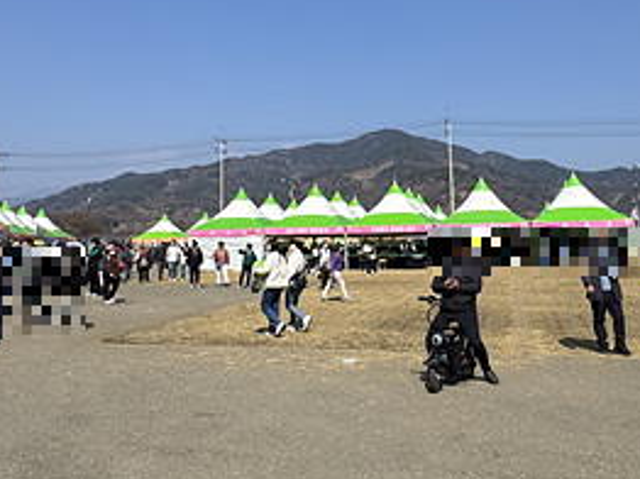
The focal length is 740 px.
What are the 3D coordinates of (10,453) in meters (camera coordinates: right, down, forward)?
(-2.69, 1.82, 6.80)

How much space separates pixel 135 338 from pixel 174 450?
312 inches

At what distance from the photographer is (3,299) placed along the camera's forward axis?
15.1m

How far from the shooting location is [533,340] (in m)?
13.1

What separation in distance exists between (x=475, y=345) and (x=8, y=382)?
609 centimetres

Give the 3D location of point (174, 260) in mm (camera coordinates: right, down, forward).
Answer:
(-7189, 895, 37300)

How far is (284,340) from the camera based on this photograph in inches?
540

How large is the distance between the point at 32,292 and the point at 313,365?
7900 millimetres

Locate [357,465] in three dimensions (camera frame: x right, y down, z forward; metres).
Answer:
(0.30, 1.76, 6.21)

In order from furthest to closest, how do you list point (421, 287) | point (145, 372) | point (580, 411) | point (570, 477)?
1. point (421, 287)
2. point (145, 372)
3. point (580, 411)
4. point (570, 477)

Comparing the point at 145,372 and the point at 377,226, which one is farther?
the point at 377,226

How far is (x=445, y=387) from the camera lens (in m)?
9.10

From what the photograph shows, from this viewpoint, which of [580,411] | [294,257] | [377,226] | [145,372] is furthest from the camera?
[377,226]

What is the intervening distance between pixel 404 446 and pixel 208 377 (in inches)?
159

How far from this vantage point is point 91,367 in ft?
36.5

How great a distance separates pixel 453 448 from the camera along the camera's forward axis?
6.63 metres

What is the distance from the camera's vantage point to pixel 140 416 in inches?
314

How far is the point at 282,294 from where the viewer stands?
568 inches

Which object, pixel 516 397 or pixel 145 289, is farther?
pixel 145 289

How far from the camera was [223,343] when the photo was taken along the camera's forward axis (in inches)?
531

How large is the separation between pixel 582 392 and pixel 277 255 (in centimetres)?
693

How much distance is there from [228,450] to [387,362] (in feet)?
15.4

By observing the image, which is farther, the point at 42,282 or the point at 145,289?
the point at 145,289
